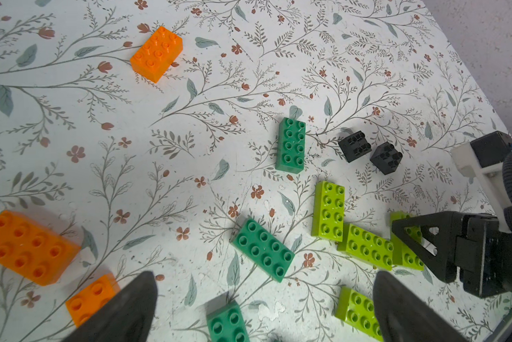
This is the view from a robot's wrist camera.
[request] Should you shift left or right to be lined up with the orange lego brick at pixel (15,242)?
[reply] left
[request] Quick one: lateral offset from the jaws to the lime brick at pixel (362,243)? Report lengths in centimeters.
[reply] 11.3 right
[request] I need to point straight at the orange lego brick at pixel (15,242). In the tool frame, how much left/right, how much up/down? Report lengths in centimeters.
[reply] 21.1 left, then 6.0 down
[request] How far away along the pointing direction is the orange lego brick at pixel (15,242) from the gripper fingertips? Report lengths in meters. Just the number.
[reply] 0.076
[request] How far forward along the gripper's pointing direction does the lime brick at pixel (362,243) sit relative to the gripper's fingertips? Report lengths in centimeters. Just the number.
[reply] 13.6
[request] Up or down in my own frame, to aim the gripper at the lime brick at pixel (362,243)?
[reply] down
